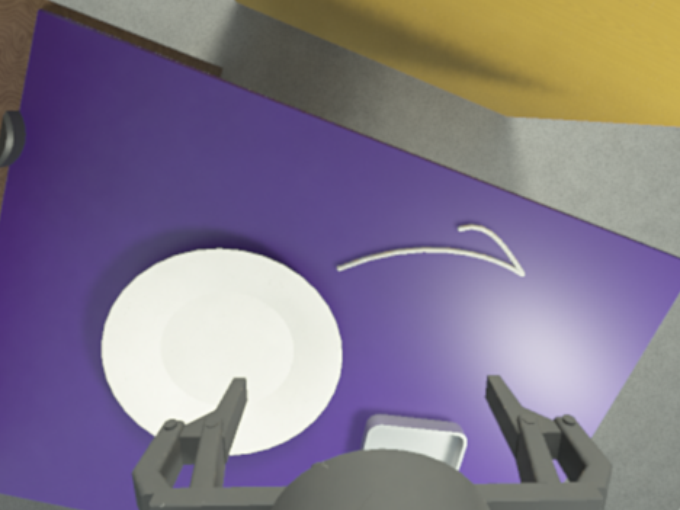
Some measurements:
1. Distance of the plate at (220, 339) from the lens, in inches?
18.9 inches
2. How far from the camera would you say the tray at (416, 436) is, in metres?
0.541 metres
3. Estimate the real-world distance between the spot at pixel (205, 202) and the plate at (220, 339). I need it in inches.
6.1 inches
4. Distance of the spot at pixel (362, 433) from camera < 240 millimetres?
no
